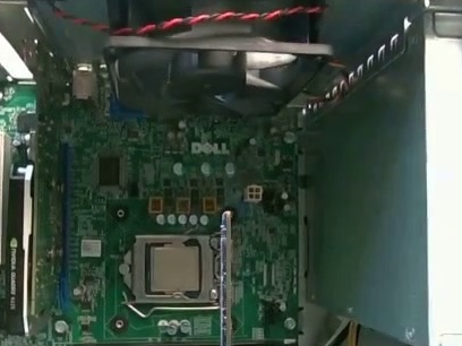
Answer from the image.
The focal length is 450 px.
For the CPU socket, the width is 62 mm.
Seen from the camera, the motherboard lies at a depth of 303 mm.
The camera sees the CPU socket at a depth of 305 mm.
